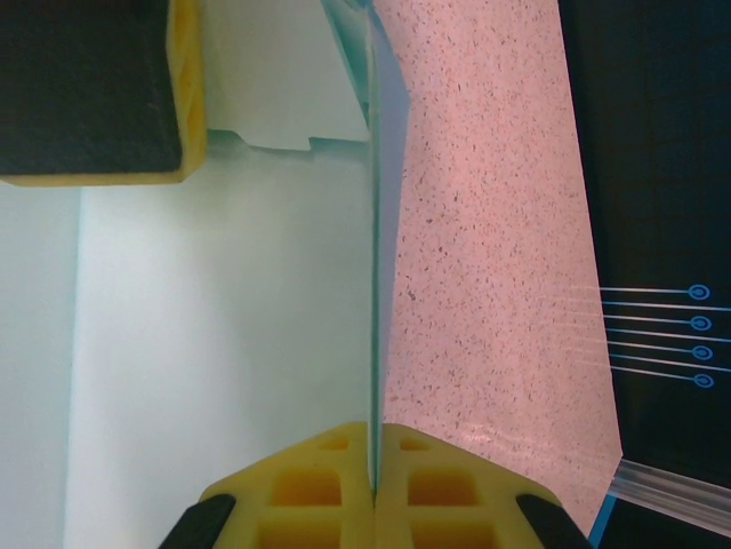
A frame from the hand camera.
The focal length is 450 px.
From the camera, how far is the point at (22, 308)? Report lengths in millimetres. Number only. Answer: 132
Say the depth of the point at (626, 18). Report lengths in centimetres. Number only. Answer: 38.6
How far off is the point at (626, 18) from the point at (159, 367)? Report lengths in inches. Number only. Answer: 18.0
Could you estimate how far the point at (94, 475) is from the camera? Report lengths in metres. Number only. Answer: 0.147
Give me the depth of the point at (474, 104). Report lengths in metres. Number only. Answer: 0.301
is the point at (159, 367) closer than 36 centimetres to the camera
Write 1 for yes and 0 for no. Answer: 1
